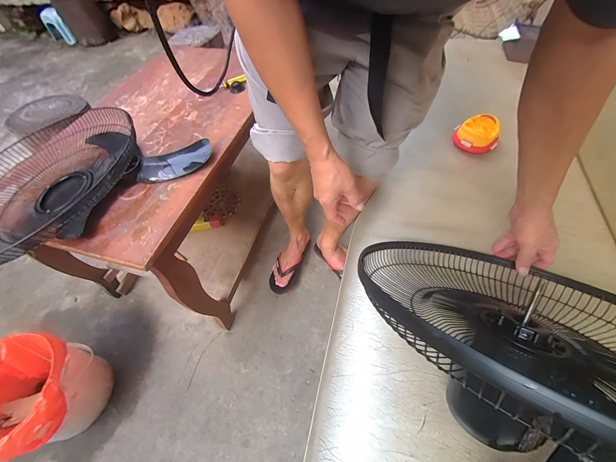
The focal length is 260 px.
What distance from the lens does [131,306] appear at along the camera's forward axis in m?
0.966

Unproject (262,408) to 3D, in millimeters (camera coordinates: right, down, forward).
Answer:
(-133, 519, 758)

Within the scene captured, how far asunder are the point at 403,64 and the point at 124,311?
113.9 cm

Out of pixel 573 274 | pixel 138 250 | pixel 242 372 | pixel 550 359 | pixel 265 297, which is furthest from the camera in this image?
pixel 265 297

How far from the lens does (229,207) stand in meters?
1.067

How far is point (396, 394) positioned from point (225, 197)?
911 mm

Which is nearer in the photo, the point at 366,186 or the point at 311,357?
the point at 366,186

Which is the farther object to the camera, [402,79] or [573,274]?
[573,274]

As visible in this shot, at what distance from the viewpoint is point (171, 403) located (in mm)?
781

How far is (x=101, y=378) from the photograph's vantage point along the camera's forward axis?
0.785 meters

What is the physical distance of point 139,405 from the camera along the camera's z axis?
2.562ft

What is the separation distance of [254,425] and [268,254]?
54.3cm

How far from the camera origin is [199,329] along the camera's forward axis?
892 mm

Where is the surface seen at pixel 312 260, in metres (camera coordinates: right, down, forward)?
(0.016, 0.113, 1.012)

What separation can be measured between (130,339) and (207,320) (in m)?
0.270

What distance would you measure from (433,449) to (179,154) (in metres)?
0.759

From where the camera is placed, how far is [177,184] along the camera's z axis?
1.936ft

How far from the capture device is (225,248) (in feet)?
3.036

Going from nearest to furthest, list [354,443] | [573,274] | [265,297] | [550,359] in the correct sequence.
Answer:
[550,359] → [354,443] → [573,274] → [265,297]

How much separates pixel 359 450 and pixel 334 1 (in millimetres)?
651

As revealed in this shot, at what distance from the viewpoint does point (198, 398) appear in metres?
0.787

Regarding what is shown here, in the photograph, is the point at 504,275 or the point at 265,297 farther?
the point at 265,297

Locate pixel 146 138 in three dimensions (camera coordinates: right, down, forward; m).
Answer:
(-0.442, -0.254, 0.710)
